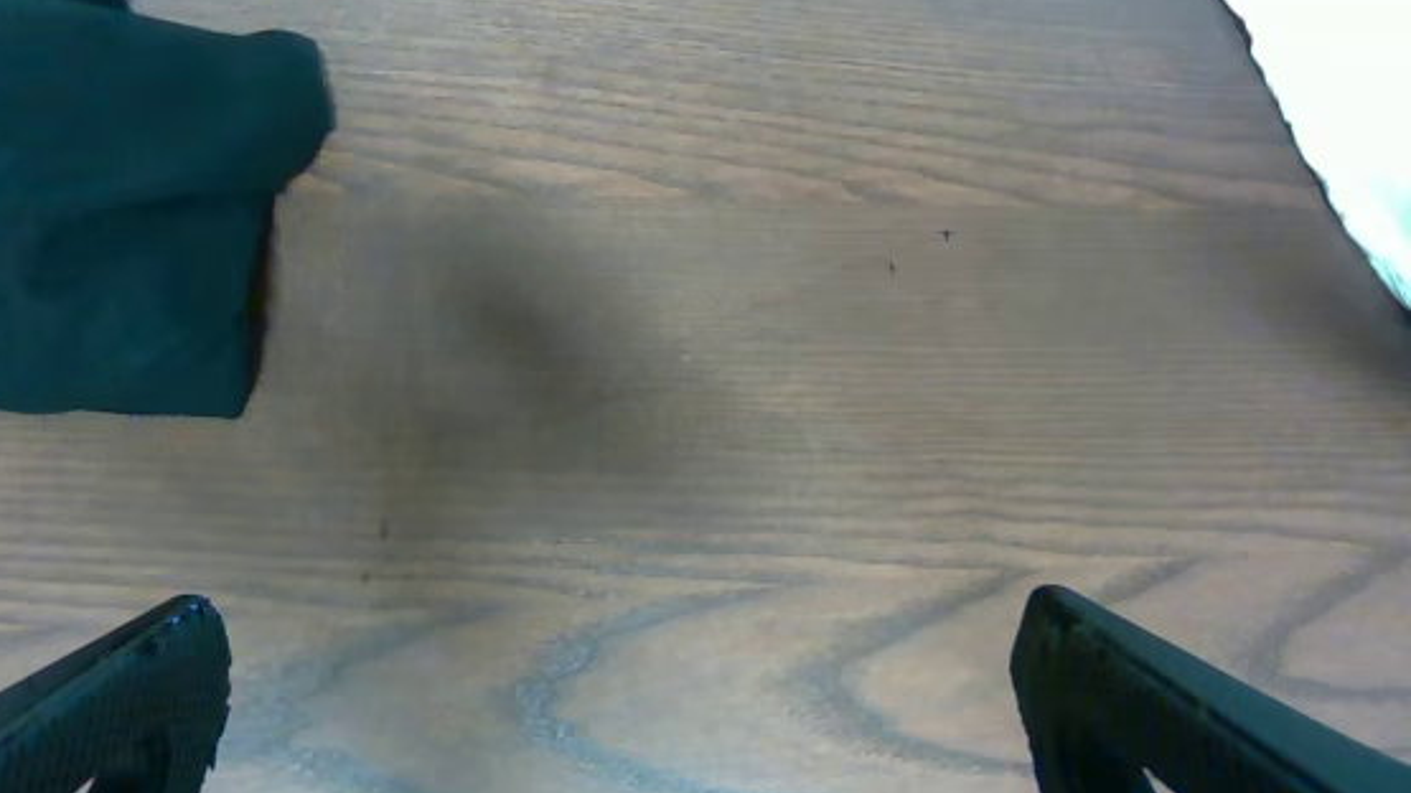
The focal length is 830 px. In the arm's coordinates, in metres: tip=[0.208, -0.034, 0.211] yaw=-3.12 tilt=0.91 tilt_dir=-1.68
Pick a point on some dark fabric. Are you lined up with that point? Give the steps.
Dark fabric: pixel (47, 141)
Spot straight below the gripper: (500, 698)
Offset right in the picture ≈ -0.182 m
Offset up in the picture ≈ 0.187 m
Picture right, in the arm's axes = (cos(yaw), sin(yaw)) = (cos(-3.12), sin(-3.12)) = (-1.000, -0.022)
Picture up, in the arm's axes = (-sin(yaw), cos(yaw)) = (0.022, -1.000)
Move = offset right × picture right + offset up × picture up = -0.182 × (-1.000, -0.022) + 0.187 × (0.022, -1.000) = (0.186, -0.183) m
Target = tip + move = (0.208, -0.034) + (0.186, -0.183) = (0.394, -0.217) m
Length of the move = √(0.186² + (-0.183)²) = 0.261 m
Lined up (within 0.02 m)? 0.261 ≥ 0.02, so no
